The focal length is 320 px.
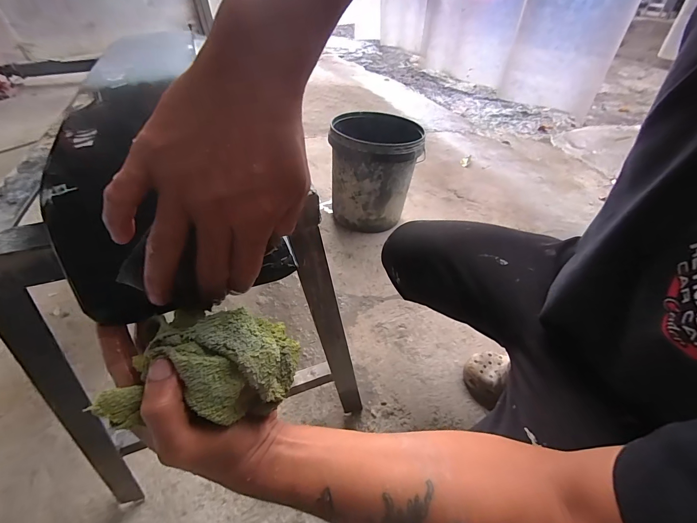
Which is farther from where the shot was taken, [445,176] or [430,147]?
[430,147]

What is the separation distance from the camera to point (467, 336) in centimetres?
79.4

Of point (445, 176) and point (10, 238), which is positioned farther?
point (445, 176)

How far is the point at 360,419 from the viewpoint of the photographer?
62.8 centimetres

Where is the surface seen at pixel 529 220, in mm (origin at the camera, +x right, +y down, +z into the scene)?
(721, -166, 1267)

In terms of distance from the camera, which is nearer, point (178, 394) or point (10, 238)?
point (178, 394)

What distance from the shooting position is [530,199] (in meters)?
1.42

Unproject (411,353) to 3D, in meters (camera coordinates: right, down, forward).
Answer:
(0.148, 0.217, 0.748)

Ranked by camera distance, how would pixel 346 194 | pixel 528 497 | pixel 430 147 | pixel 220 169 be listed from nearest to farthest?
pixel 220 169
pixel 528 497
pixel 346 194
pixel 430 147

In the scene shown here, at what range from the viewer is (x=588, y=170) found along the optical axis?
1.76 m

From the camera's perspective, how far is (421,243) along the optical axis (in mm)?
563

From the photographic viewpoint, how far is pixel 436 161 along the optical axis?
63.62 inches

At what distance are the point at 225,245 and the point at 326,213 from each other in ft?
3.28

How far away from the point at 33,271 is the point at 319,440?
10.87 inches

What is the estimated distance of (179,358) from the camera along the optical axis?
0.19 metres

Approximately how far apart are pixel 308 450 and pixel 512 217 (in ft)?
4.22

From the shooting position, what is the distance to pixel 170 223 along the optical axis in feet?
0.58

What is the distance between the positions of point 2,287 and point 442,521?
1.243ft

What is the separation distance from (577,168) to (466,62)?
86.6 cm

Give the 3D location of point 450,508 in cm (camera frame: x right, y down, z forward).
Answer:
(6.2, 15.1, 19.3)

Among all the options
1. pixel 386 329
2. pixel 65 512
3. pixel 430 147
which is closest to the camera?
pixel 65 512

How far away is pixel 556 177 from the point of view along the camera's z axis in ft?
5.30

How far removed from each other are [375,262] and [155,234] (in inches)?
32.76
